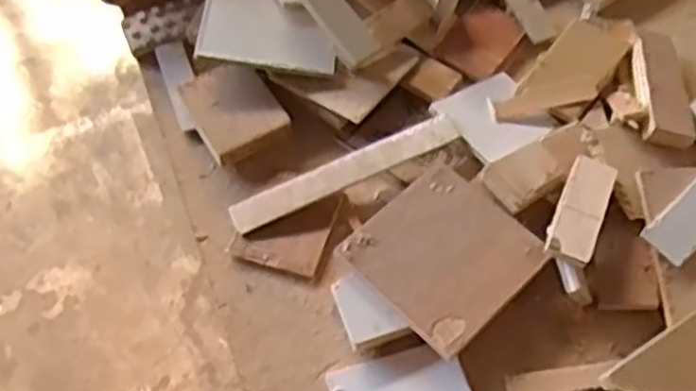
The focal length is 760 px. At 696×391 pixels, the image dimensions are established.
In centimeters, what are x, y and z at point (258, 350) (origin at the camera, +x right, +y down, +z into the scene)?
(-5.7, 9.9, 48.1)

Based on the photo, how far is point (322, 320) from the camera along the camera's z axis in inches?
19.25

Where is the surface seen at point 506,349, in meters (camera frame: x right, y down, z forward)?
(0.100, 0.098, 0.475)

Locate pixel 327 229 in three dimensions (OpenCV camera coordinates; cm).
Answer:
(-1.4, 2.3, 51.4)

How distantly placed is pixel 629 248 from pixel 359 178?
18.4 cm

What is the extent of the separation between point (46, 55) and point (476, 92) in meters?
1.345

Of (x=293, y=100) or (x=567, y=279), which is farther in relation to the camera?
(x=293, y=100)

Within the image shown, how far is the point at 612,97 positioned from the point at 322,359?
282mm

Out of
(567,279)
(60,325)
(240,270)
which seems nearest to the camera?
(567,279)

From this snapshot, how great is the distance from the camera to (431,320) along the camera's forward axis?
1.515 feet

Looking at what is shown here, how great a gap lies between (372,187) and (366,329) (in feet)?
0.365

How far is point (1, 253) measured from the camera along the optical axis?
1.438 metres

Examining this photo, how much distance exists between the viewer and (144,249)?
1.427 meters

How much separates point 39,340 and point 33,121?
469 millimetres

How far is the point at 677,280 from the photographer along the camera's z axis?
1.543ft

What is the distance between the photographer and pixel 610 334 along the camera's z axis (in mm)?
474

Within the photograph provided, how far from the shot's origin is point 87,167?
1511 mm

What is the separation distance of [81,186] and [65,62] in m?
0.334

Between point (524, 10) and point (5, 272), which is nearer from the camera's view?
point (524, 10)

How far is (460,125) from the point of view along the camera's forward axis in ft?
1.750

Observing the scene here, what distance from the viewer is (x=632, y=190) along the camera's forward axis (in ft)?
1.630

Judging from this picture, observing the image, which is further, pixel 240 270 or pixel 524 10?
pixel 524 10

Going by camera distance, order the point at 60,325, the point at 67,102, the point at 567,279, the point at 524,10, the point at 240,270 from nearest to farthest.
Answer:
the point at 567,279, the point at 240,270, the point at 524,10, the point at 60,325, the point at 67,102
